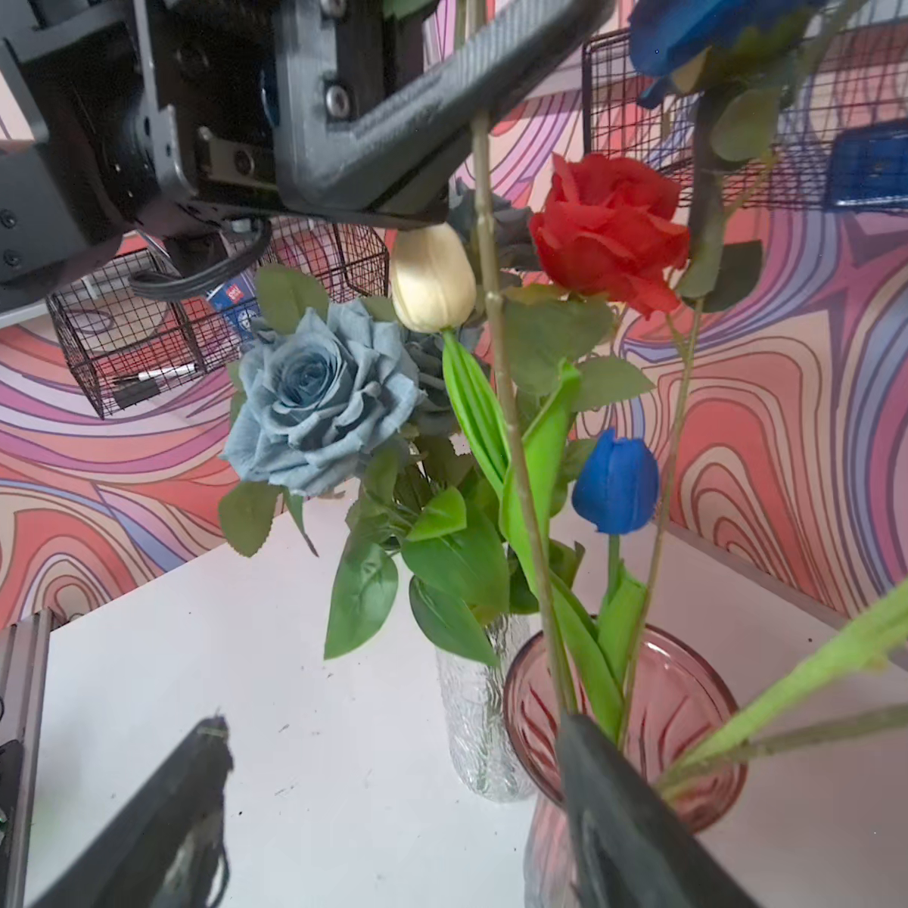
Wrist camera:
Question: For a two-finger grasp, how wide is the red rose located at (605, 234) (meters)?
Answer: That'd be about 0.065 meters.

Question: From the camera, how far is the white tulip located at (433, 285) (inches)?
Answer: Roughly 7.6 inches from the viewpoint.

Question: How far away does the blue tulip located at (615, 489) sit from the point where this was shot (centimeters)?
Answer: About 23.1 centimeters.

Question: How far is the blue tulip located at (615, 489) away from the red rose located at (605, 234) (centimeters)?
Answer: My estimate is 10.5 centimeters.

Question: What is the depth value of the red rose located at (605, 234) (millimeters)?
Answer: Maybe 220 millimeters.

